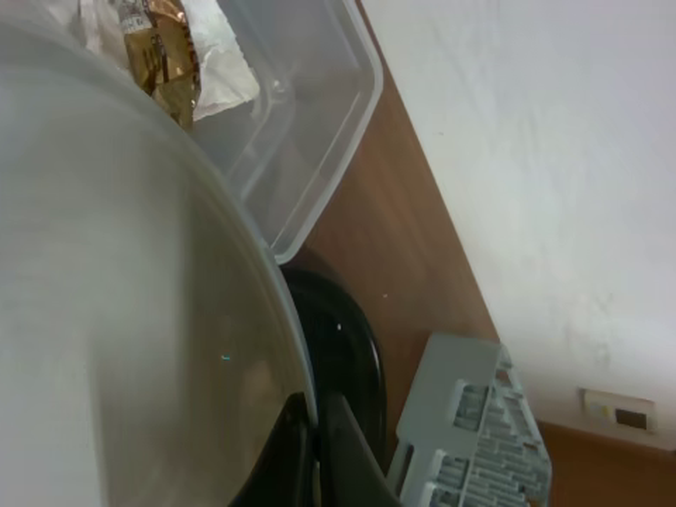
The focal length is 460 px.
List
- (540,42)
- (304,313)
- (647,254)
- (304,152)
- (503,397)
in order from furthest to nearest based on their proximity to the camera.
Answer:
(503,397)
(647,254)
(540,42)
(304,313)
(304,152)

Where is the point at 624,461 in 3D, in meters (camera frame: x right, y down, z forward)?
(0.682, 0.496, 1.103)

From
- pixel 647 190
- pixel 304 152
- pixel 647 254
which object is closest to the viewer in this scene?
pixel 304 152

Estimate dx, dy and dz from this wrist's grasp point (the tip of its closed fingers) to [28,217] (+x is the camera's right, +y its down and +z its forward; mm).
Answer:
(-78, -44, 23)

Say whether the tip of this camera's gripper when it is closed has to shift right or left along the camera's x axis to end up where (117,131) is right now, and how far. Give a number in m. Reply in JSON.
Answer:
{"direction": "left", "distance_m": 0.052}

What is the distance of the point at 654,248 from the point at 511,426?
352mm

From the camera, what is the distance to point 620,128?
50.2 centimetres

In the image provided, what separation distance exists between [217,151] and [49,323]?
9.71 inches

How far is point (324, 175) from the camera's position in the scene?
0.990ft

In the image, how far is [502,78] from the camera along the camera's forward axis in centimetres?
51.0

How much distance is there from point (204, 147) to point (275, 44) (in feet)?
0.352

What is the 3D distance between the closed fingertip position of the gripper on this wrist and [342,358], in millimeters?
400

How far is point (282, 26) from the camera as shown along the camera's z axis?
0.353 m

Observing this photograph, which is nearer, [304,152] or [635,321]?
[304,152]

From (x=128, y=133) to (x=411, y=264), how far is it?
20.74 inches

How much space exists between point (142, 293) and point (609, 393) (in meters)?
1.099

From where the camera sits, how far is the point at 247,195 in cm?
36.3

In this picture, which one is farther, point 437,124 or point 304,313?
point 437,124

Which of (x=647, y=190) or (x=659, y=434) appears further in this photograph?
(x=659, y=434)

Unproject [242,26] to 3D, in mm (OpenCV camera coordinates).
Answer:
(-76, -180, 359)

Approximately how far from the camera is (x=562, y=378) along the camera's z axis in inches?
39.56

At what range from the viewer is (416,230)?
0.621m

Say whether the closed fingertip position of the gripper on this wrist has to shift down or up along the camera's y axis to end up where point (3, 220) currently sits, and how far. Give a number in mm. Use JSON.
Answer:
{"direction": "up", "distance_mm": 43}

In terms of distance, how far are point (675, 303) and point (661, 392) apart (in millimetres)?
313

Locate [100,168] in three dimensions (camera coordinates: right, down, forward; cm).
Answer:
(-6.2, -2.2, 11.6)

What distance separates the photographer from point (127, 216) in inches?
4.59

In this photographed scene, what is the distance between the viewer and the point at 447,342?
26.18 inches
